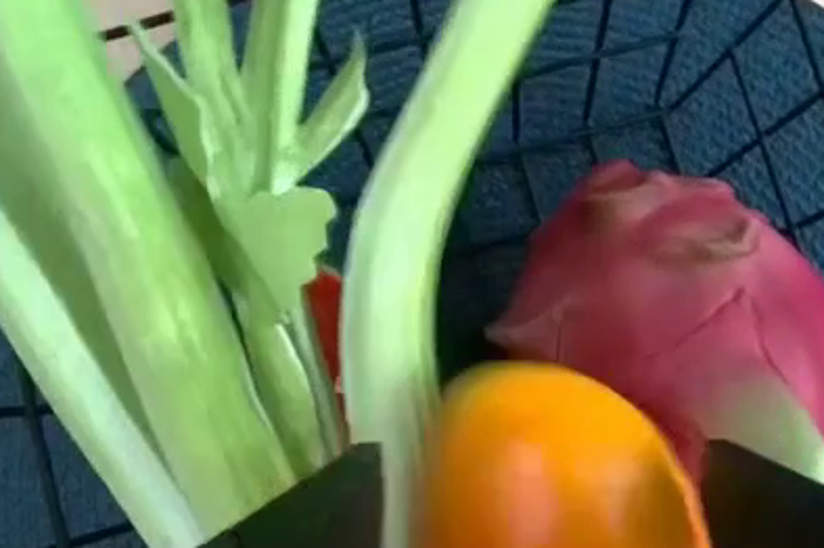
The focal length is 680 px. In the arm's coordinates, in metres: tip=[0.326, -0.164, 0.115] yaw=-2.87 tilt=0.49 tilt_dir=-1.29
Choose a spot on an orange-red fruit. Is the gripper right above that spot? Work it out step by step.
Orange-red fruit: pixel (540, 540)
Spot straight below the gripper: (550, 465)
Error right in the image ≈ -0.002 m
Error up in the image ≈ -0.012 m
Image right, in the arm's axes = (cos(yaw), sin(yaw)) = (cos(-2.87), sin(-2.87)) = (-0.963, -0.268)
Image up, in the arm's axes = (-sin(yaw), cos(yaw)) = (0.268, -0.963)
Move = error right × image right + error up × image up = -0.002 × (-0.963, -0.268) + (-0.012) × (0.268, -0.963) = (-0.001, 0.012) m
New position = tip + move = (0.326, -0.164) + (-0.001, 0.012) = (0.325, -0.152) m
Length of the move = √((-0.001)² + 0.012²) = 0.012 m
Lined up (within 0.02 m)? 0.012 < 0.02, so yes
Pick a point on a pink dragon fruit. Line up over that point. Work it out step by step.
Pink dragon fruit: pixel (705, 308)
Spot straight below the gripper: (550, 465)
Error right in the image ≈ 0.035 m
Error up in the image ≈ 0.031 m
Image right, in the arm's axes = (cos(yaw), sin(yaw)) = (cos(-2.87), sin(-2.87)) = (-0.963, -0.268)
Image up, in the arm's axes = (-sin(yaw), cos(yaw)) = (0.268, -0.963)
Move = error right × image right + error up × image up = 0.035 × (-0.963, -0.268) + 0.031 × (0.268, -0.963) = (-0.025, -0.039) m
New position = tip + move = (0.326, -0.164) + (-0.025, -0.039) = (0.301, -0.203) m
Length of the move = √((-0.025)² + (-0.039)²) = 0.046 m
Lined up before the move (within 0.02 m)? 0.046 ≥ 0.02, so no
